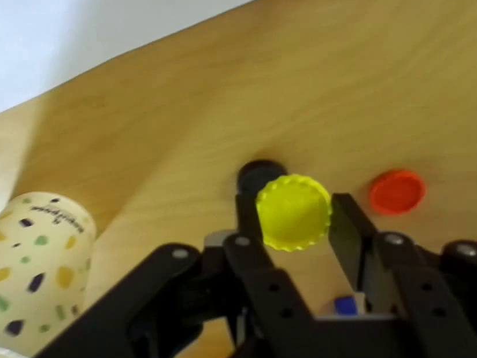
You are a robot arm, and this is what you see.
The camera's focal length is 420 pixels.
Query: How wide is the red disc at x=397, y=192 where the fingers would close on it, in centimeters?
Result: Just about 3.1cm.
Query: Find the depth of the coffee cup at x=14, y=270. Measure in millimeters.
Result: About 212mm from the camera.
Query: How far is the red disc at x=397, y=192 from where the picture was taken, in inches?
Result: Roughly 9.7in.
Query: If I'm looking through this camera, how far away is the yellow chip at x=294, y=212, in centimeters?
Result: 16.6cm, roughly.
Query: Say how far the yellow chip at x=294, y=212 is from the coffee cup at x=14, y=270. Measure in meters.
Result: 0.144m
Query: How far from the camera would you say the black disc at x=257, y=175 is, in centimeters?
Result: That's 23.9cm.
